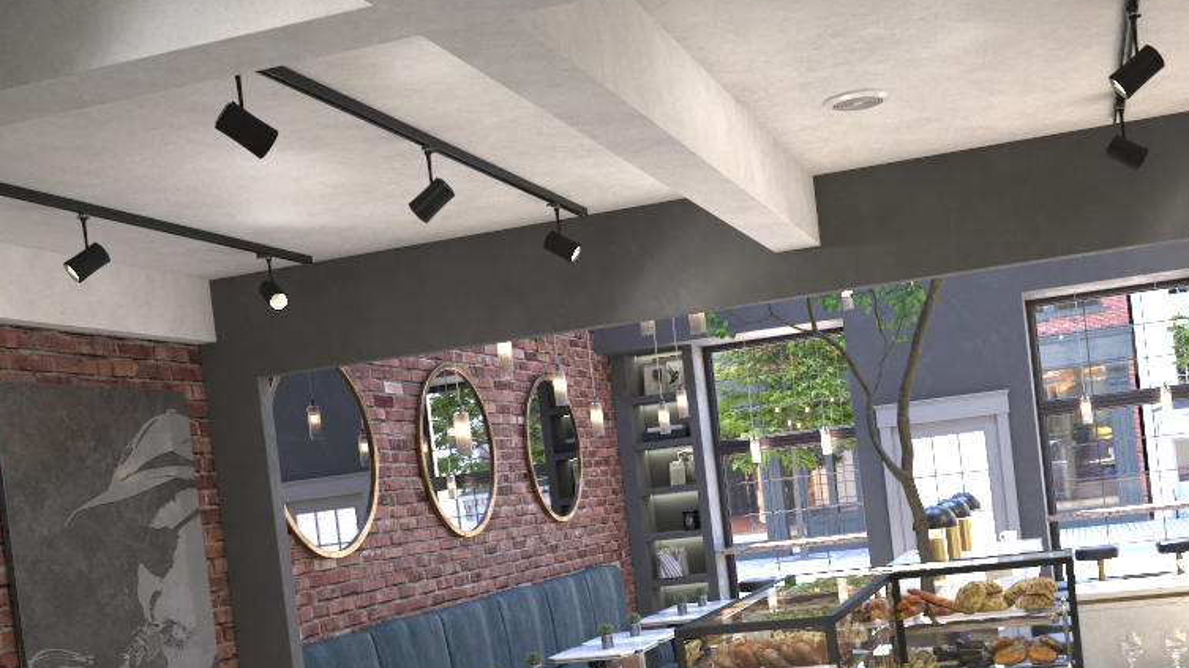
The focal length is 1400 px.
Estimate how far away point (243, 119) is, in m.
3.567
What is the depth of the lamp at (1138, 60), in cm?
406.3
